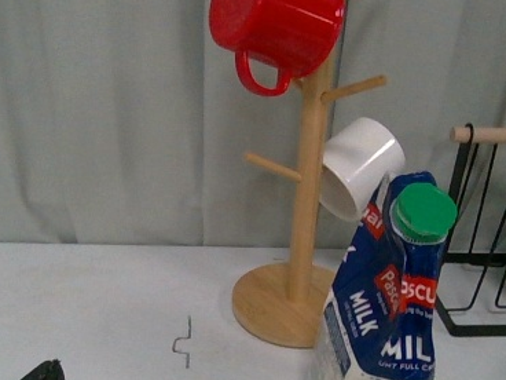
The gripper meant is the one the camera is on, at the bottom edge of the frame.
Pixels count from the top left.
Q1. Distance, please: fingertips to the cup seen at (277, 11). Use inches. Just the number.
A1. 12.0

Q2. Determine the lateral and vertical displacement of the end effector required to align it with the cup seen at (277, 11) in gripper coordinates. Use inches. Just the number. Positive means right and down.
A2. (0.9, -1.0)

